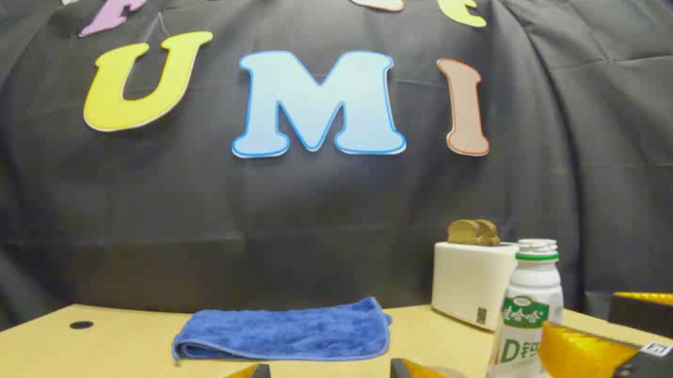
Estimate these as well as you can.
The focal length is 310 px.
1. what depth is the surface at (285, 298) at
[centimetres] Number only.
64.9
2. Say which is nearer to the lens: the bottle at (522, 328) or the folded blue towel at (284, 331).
bottle
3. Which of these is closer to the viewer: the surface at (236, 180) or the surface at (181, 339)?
surface at (181, 339)
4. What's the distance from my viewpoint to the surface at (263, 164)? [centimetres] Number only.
68.3
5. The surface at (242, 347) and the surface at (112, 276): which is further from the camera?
surface at (112, 276)
